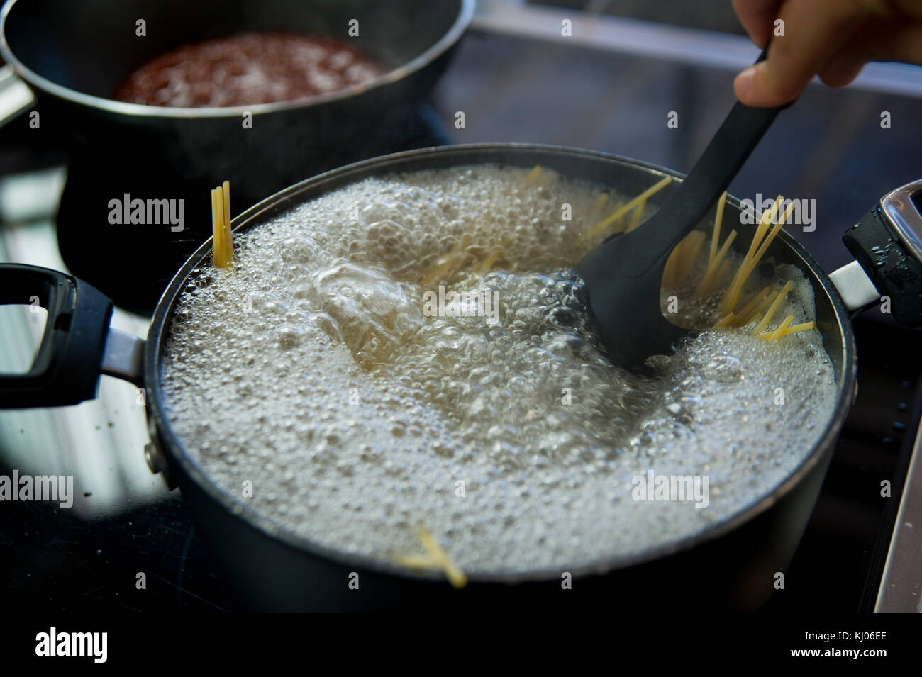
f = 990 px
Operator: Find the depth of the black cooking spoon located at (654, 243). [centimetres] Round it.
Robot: approximately 38 cm
